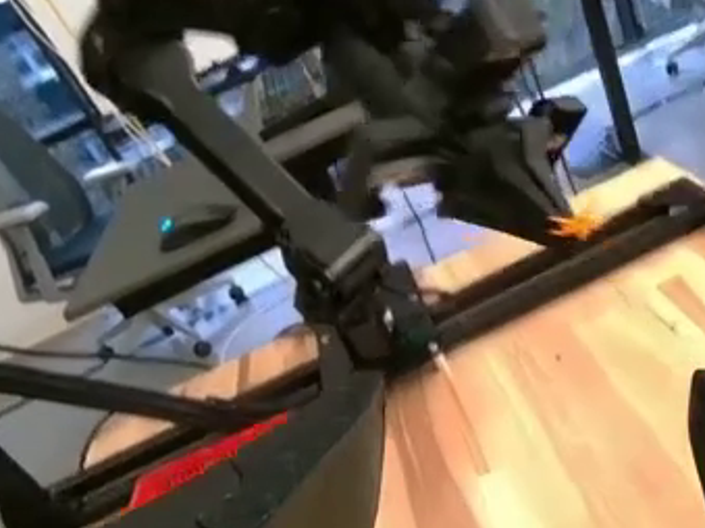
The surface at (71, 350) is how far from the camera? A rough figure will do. Roughly 3.39 m.
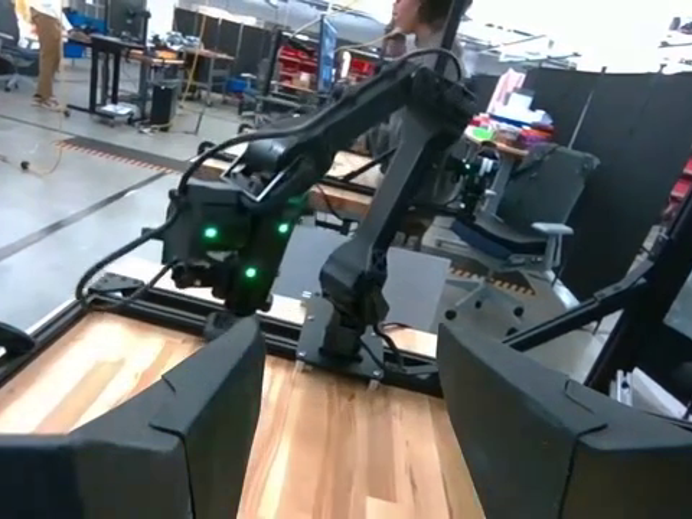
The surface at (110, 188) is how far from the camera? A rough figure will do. Roughly 3.62 m.
